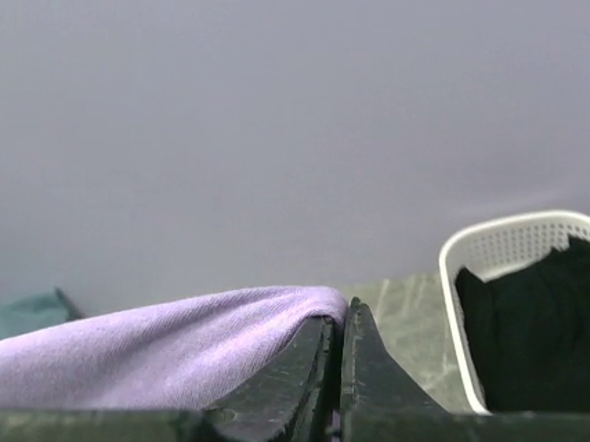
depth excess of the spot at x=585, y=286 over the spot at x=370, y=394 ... 62 centimetres
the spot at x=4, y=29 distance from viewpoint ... 71 centimetres
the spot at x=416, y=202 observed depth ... 80 centimetres
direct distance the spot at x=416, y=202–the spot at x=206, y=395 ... 69 centimetres
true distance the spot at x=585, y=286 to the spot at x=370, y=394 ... 73 centimetres
